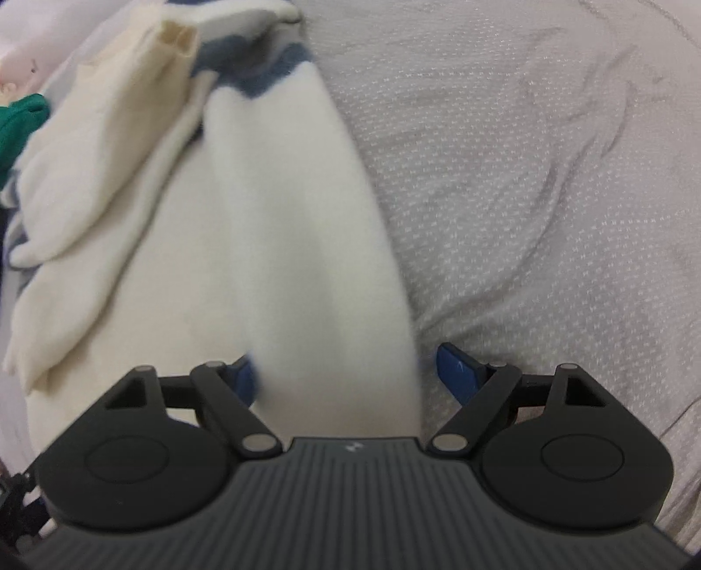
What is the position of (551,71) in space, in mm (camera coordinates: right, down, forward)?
(138, -141, 170)

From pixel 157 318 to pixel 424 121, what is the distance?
21.0cm

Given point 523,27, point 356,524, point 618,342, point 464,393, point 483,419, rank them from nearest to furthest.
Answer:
point 356,524 < point 483,419 < point 464,393 < point 618,342 < point 523,27

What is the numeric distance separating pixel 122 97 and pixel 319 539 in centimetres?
25.2

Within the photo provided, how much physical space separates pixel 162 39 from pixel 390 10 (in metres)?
0.17

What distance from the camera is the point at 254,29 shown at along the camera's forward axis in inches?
7.49

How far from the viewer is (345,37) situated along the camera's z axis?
20.3 cm

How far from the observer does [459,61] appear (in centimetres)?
18.0

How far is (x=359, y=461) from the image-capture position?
51 millimetres

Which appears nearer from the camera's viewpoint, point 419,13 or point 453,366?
point 453,366

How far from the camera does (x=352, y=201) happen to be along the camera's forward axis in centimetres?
16.3

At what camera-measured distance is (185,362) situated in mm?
177

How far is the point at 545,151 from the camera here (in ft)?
0.53

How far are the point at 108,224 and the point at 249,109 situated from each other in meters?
0.14

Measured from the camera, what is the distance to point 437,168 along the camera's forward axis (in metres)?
0.17

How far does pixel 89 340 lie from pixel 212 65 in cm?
23.8

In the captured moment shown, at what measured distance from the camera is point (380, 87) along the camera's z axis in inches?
7.33

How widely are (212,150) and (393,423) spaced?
181mm

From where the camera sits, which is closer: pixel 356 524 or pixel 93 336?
pixel 356 524

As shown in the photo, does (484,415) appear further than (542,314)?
No

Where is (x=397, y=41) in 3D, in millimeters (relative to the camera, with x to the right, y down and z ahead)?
(29, -163, 191)

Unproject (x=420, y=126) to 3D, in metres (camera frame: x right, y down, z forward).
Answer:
(0.038, -0.084, 0.177)

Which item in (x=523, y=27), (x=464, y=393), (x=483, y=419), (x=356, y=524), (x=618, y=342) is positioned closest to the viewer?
(x=356, y=524)
